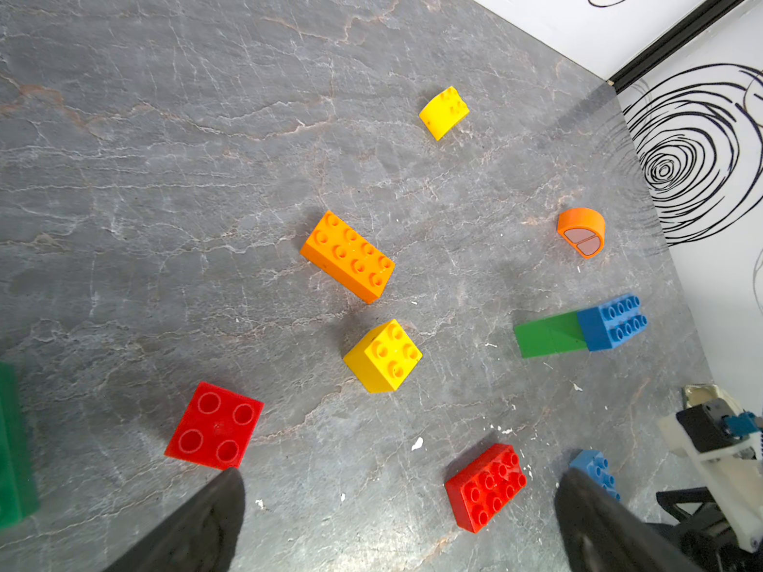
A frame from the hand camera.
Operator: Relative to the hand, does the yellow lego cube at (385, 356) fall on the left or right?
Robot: left
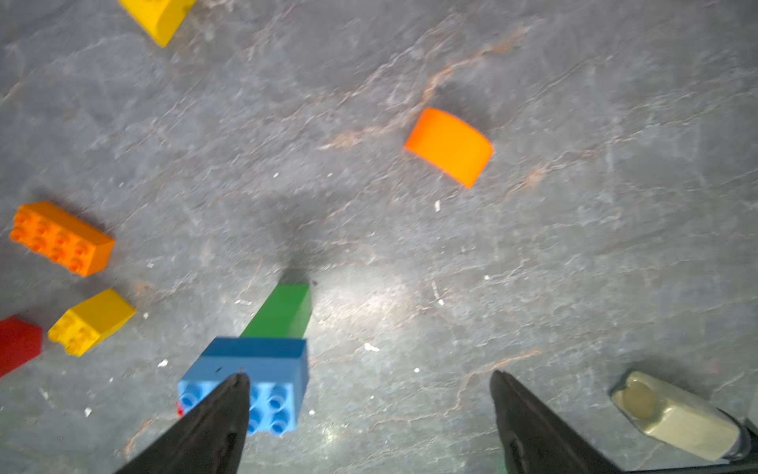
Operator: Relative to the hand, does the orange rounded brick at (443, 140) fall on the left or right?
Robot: right
